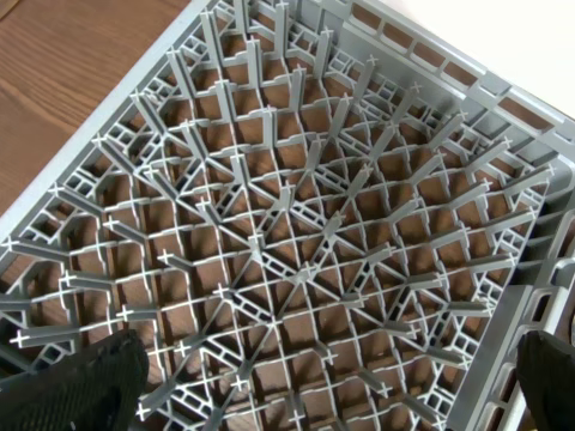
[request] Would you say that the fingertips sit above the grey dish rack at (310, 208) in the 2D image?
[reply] no
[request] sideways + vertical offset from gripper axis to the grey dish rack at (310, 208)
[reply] 0.8in to the left, then 4.4in down
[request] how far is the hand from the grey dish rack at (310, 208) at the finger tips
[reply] approx 13.5in
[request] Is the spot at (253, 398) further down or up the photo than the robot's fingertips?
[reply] down
